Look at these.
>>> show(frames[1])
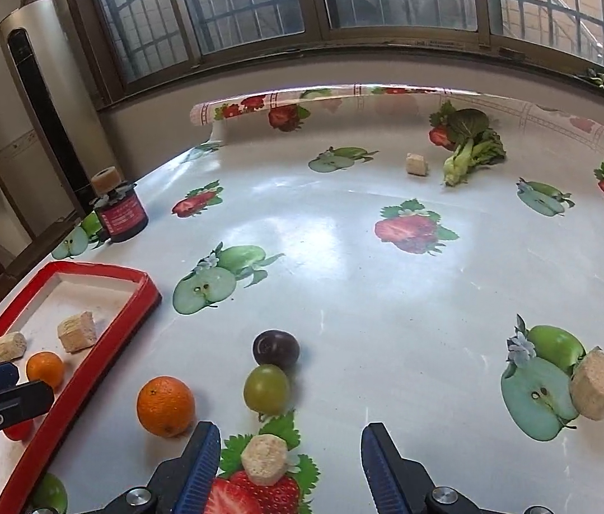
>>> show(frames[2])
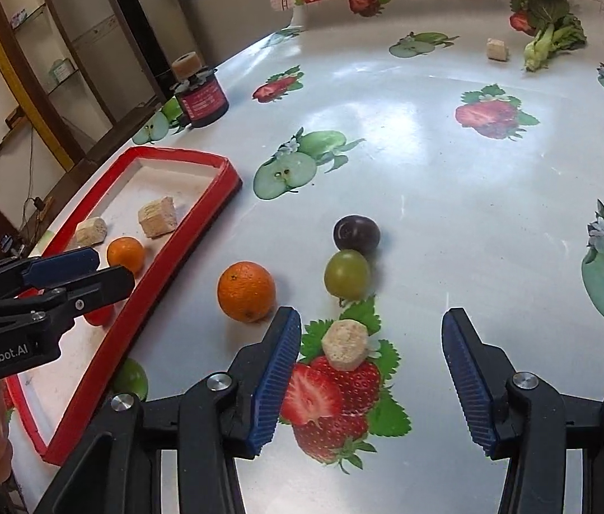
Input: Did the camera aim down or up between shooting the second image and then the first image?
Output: Up.
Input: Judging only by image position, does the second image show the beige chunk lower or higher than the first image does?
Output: Higher.
